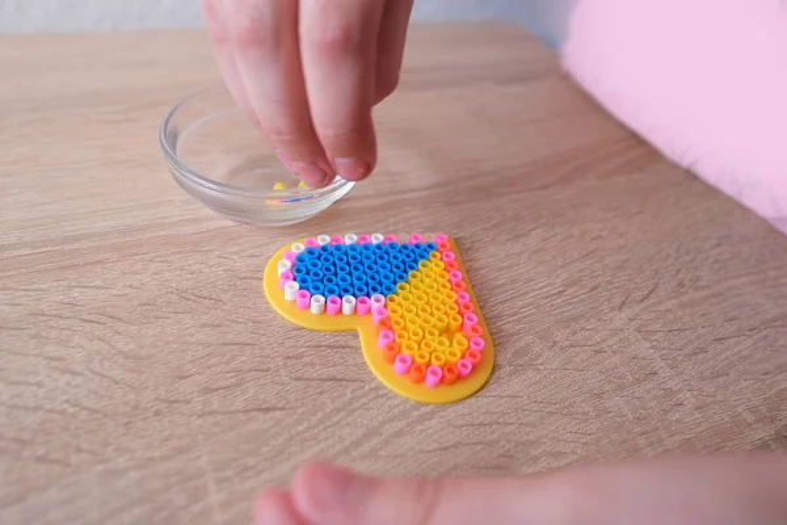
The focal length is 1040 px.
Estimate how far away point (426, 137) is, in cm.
47.1
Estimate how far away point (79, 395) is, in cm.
33.2
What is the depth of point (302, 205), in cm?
39.9
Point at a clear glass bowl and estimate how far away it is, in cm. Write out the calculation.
Position in the image: (236, 164)
Edges: (167, 117), (314, 215)
Span in pixels = sqrt((314 - 167)**2 + (215 - 117)**2) = 177 px
Real span ~ 7.4 cm
Distance = focal length * real span / span in pixels = 1040 * 7.4 / 177 = 43.5 cm
